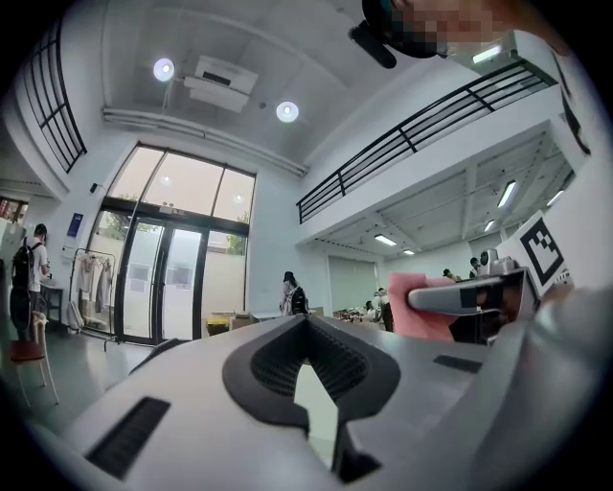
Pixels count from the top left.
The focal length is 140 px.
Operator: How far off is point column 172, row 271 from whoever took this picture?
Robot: The camera is 2217 mm from point column 172, row 271.
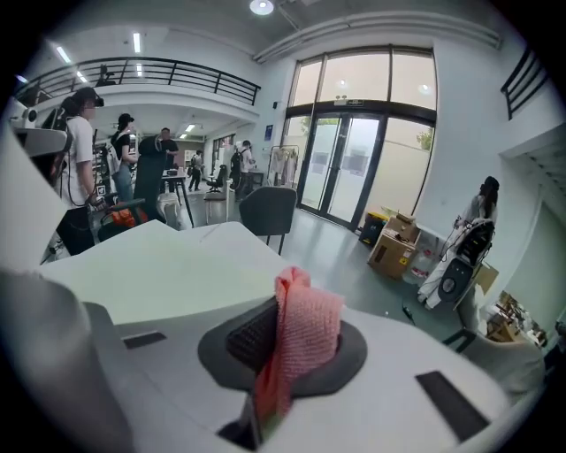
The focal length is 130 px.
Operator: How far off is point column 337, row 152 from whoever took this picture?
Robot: The camera is 2567 mm from point column 337, row 152.
